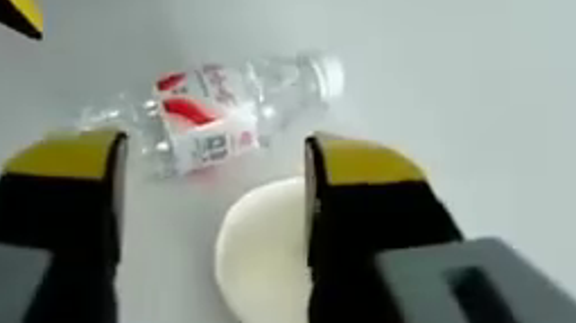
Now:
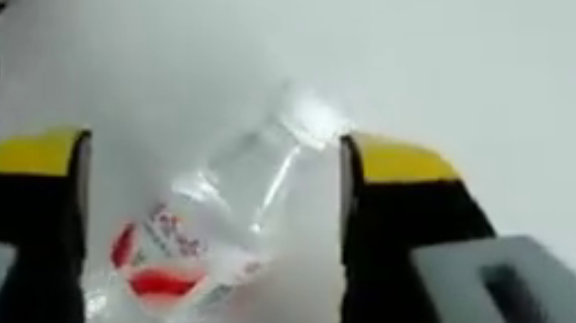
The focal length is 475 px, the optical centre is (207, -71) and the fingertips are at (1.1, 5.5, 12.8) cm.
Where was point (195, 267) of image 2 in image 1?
[220, 111]
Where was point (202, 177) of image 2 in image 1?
[250, 68]
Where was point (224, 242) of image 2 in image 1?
[249, 106]
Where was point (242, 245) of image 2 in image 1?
[256, 116]
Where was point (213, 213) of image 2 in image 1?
[252, 86]
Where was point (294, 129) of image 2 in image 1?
[320, 74]
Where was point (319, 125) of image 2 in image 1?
[333, 81]
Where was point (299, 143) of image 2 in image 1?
[317, 85]
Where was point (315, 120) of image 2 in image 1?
[333, 76]
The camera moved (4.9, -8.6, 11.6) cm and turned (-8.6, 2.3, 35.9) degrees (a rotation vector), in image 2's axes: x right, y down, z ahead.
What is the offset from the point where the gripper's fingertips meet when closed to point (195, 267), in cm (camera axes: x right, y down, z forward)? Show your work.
Match in image 1: (220, 111)
Lens distortion: too large to triangulate
Depth by eye ≈ 15.0 cm
Right of the camera ≈ -0.5 cm
Down from the camera ≈ 13.1 cm
Offset = (right, down, depth) - fingertips = (-0.5, 13.1, 15.0) - (1.1, 5.5, 12.8) = (-1.6, 7.6, 2.2) cm
Would the fingertips close on that exact spot? no
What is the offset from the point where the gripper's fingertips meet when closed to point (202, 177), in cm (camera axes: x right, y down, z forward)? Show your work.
Match in image 1: (250, 68)
Lens distortion: too large to triangulate
Depth by eye ≈ 17.8 cm
Right of the camera ≈ -0.2 cm
Down from the camera ≈ 10.3 cm
Offset = (right, down, depth) - fingertips = (-0.2, 10.3, 17.8) - (1.1, 5.5, 12.8) = (-1.3, 4.8, 5.0) cm
Would the fingertips close on that exact spot? no
